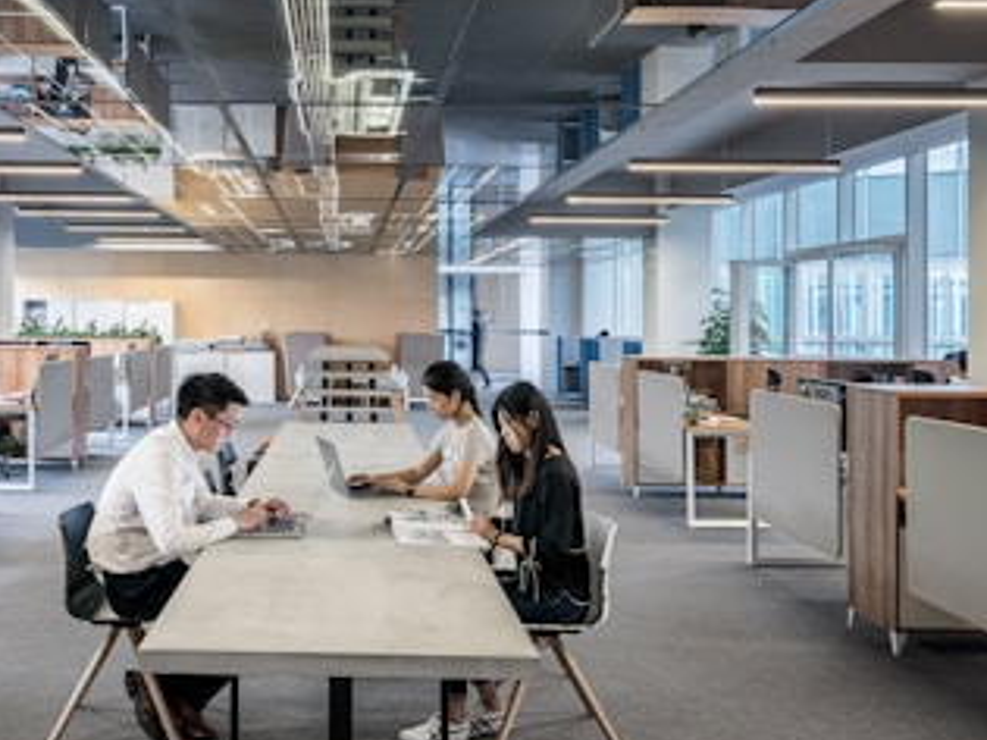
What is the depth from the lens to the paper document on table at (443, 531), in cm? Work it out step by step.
Opposite edges: (391, 535), (485, 540)
Real size across the line of sight ≈ 32.1 cm
Size in the image = √((485 - 391)² + (540 - 535)²) = 94 px
Focal length ≈ 1270 px
Depth = focal length · real size / size in the image = 1270 · 32.1 / 94 = 433.7 cm
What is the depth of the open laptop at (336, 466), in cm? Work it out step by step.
Opposite edges: (315, 436), (370, 495)
Real size across the line of sight ≈ 34.0 cm
Size in the image = √((370 - 315)² + (495 - 436)²) = 81 px
Depth = focal length · real size / size in the image = 1270 · 34.0 / 81 = 533.1 cm
